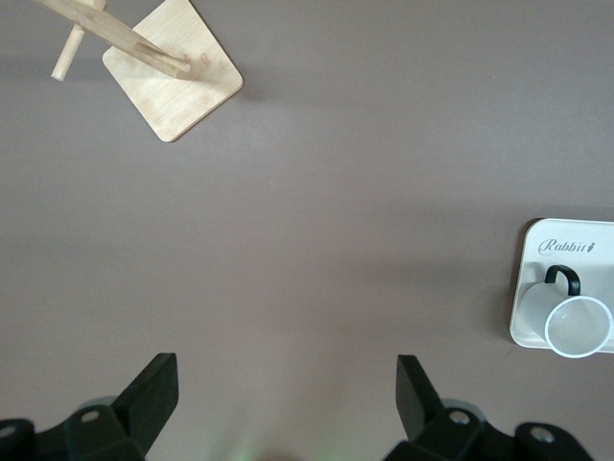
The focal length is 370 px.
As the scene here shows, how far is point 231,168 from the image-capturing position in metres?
0.594

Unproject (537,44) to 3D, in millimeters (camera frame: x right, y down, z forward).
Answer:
(336, -280, 545)

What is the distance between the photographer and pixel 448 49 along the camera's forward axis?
1.803ft

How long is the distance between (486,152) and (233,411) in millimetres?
621

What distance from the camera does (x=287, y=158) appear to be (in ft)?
1.930

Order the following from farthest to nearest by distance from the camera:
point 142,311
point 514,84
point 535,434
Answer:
1. point 142,311
2. point 514,84
3. point 535,434

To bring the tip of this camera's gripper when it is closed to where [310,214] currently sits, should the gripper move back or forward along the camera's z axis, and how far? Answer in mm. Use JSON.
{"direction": "forward", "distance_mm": 439}

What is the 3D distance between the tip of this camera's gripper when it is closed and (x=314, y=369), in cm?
52.1

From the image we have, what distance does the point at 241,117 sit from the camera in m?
0.579

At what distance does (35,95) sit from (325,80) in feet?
1.506

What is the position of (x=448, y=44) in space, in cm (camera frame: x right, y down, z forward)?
(20.6, -28.2, 54.9)

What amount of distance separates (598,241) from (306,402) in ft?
1.833

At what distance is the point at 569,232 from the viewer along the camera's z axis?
0.592m

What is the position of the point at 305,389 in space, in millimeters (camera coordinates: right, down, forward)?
(-8, 277, 663)

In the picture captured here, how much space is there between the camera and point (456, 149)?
57.7cm

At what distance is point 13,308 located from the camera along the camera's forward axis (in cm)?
65.2

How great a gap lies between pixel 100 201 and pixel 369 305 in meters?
0.481

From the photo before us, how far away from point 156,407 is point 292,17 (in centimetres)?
56.8

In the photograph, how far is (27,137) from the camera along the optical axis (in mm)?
595

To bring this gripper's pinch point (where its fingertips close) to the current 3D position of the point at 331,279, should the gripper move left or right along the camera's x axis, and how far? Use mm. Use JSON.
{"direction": "right", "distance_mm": 46}

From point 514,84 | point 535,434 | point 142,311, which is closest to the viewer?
point 535,434

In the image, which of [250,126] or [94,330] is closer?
[250,126]

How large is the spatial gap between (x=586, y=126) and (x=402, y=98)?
0.936ft

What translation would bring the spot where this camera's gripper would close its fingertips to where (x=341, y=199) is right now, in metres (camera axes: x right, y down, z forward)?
(0.060, -0.119, 0.433)

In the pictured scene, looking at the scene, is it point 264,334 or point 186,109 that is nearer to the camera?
point 186,109

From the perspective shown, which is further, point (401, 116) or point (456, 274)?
point (456, 274)

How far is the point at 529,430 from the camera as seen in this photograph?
0.100 metres
